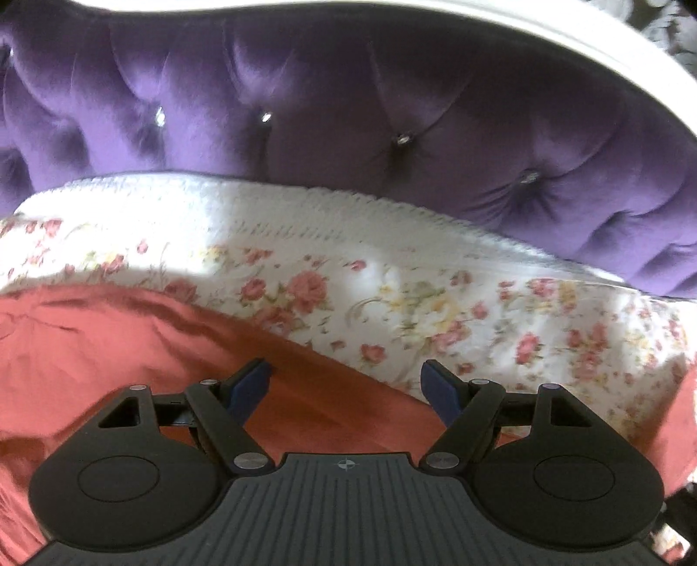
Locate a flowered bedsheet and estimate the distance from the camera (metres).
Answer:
(391, 282), 0.212 metres

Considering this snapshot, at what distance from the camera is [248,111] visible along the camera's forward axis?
0.202 metres

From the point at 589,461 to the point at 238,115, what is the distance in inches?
10.35

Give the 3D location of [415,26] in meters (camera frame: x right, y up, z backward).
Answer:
(0.042, 0.158, -0.144)

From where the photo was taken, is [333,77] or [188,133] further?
[188,133]

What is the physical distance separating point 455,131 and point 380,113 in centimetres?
5.1

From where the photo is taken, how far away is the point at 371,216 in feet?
0.744

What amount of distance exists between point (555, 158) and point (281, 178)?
204 millimetres

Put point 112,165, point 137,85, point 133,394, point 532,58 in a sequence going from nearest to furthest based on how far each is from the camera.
point 133,394, point 532,58, point 137,85, point 112,165

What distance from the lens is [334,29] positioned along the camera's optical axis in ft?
0.498

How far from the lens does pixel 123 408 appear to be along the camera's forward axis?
0.236ft

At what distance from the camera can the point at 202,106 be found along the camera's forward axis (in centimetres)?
19.7

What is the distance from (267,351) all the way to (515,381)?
0.546 feet

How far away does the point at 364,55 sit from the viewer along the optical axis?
6.29 inches

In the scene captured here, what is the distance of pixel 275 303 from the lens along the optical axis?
0.199 meters

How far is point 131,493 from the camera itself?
0.143ft

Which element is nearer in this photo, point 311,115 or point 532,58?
point 532,58

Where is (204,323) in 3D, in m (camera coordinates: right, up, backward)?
(-0.083, -0.020, -0.176)
